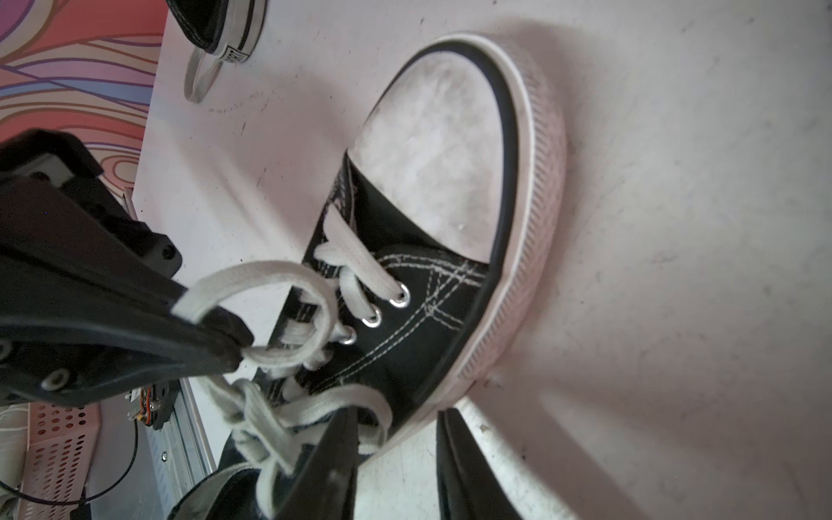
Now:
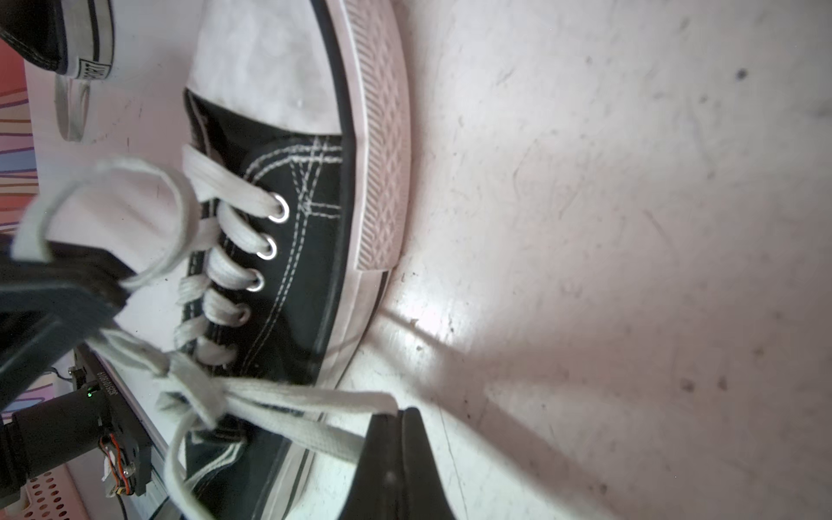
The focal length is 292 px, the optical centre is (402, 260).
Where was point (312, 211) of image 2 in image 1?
[434, 315]
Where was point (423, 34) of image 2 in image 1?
[584, 180]
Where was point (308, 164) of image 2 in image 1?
[448, 278]
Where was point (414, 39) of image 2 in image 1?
[573, 180]
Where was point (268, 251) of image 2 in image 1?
[372, 319]
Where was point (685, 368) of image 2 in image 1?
out of view
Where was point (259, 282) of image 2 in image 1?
[351, 338]
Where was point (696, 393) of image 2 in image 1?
out of view
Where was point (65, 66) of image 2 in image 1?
[214, 48]
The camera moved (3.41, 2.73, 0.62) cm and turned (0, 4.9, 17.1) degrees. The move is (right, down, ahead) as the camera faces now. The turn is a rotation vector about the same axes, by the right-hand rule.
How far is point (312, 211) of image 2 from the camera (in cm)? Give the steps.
In image 1: (434, 315)
Lens distortion: small
Without the rotation = (434, 315) rotated by (0, -4.9, -17.1) degrees = (424, 306)
Parallax in x = 424 - 312 = 112 px
Pixels from centre = 424 - 402 = 22 px
Depth = (focal length · move right - pixels from centre · move ahead) / parallax = (292 · 3.41 - 22 · 0.62) / 112 = (995.72 - 13.64) / 112 = 982.08 / 112 = 8.8 cm
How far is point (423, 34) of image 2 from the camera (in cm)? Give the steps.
In image 1: (584, 180)
Lens distortion: small, but non-square pixels can throw off triangulation
Estimated depth ≈ 9.2 cm
